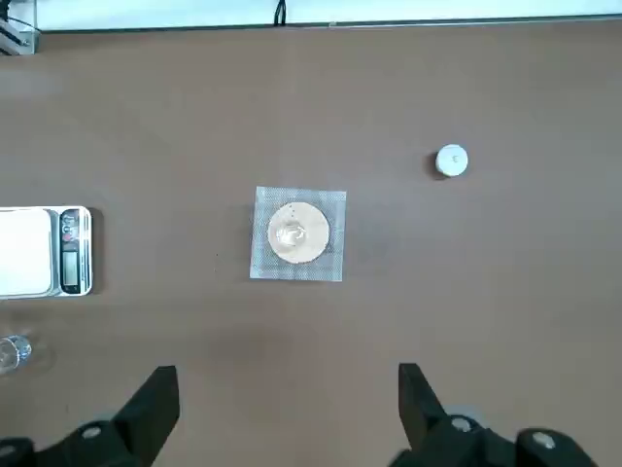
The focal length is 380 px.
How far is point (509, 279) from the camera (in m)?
0.646
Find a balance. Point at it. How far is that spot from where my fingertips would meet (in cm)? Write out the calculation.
Where the fingertips would meet: pixel (291, 367), depth ≈ 15.6 cm
Balance: pixel (46, 253), depth ≈ 60.2 cm
Forward = object depth − fingertip depth = 60.2 − 15.6 = 44.6 cm
Right of the fingertips ≈ -42.1 cm
Down from the fingertips ≈ -2.5 cm
Distance = √(forward² + right² + down²) = √(44.6² + (-42.1)² + (-2.5)²) = 61.4 cm
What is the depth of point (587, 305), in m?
0.647
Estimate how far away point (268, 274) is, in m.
0.516
